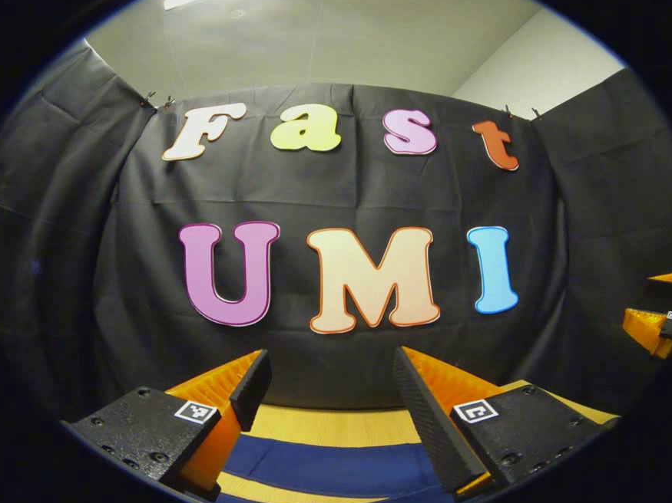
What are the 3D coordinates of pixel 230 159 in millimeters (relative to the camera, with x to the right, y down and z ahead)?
(-296, -294, 601)

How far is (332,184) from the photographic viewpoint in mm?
587

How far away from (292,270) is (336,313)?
0.165 metres

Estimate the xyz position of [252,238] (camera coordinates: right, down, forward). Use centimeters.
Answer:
(-21.2, -3.6, 59.7)

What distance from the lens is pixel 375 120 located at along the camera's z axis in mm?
592

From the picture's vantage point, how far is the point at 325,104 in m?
0.588

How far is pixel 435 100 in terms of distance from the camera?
0.606 metres

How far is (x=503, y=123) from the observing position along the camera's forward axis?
0.617 m

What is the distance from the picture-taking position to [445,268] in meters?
0.596

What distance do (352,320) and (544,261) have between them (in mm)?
614

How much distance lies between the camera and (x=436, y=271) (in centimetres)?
59.5

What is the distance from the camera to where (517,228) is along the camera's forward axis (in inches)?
22.92

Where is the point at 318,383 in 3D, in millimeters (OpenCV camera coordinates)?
(-51, 434, 618)

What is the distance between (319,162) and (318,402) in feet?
2.584

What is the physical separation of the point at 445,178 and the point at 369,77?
6.167ft

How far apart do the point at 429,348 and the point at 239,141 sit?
2.712 feet

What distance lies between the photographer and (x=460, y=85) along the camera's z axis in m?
1.585

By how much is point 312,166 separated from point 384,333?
1.709 feet
